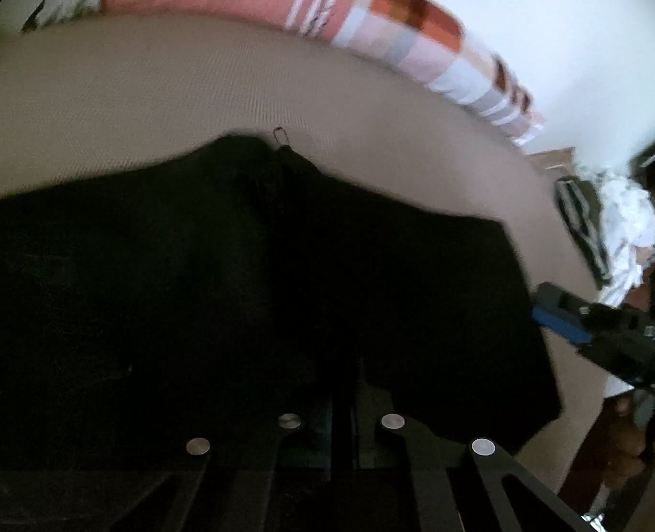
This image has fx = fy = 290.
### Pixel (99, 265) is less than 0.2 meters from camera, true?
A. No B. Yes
B

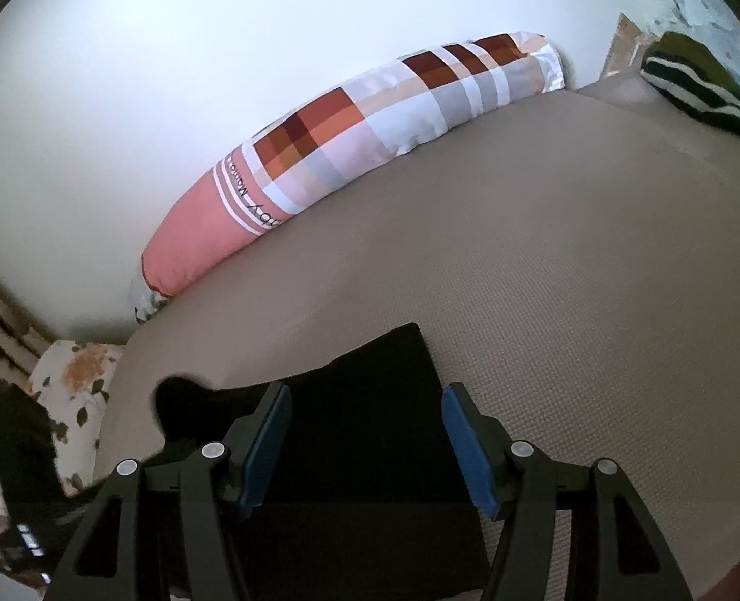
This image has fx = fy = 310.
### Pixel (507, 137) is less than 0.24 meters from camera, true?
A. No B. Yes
A

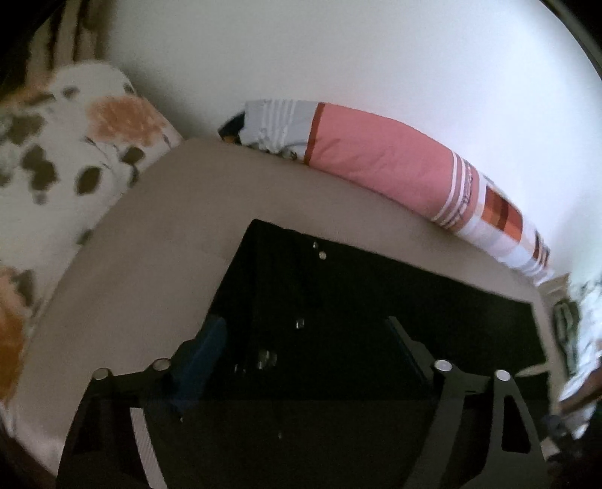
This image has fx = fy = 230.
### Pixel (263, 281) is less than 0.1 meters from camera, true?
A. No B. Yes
A

